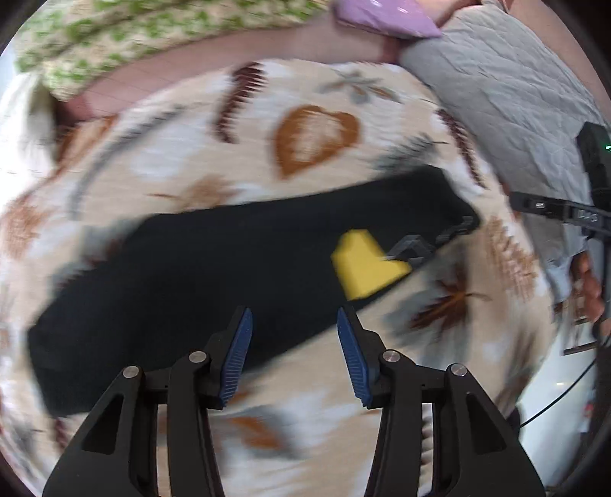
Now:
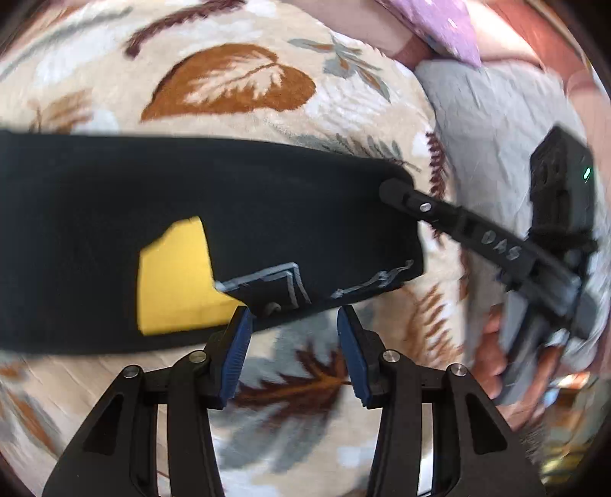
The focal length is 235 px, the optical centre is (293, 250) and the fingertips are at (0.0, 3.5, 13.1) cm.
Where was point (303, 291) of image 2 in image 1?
[429, 245]
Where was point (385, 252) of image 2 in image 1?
[448, 215]
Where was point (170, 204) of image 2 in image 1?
[332, 229]
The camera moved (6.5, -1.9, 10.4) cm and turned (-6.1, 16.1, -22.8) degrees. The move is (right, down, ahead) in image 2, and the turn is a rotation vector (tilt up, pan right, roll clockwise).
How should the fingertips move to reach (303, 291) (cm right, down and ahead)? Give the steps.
Match in image 1: (429, 245)
Lens distortion: too large to triangulate
Estimated depth ≈ 15.0 cm
Right of the camera = (x - centre x) * depth / focal length = (303 - 293) * 15.0 / 235 = 0.6 cm
Down from the camera = (y - centre y) * depth / focal length = (291 - 250) * 15.0 / 235 = 2.6 cm
From the fingertips = (right, down, depth) - fingertips = (0.6, 2.6, 15.0) - (0.0, 3.5, 13.1) = (0.6, -0.9, 1.9) cm
Between the fingers? no
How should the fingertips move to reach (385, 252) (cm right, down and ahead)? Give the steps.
Match in image 1: (448, 215)
Lens distortion: too large to triangulate
Estimated depth ≈ 17.2 cm
Right of the camera ≈ 7.1 cm
Down from the camera ≈ 0.1 cm
From the fingertips = (right, down, depth) - fingertips = (7.1, 0.1, 17.2) - (0.0, 3.5, 13.1) = (7.1, -3.4, 4.1) cm
Between the fingers? no
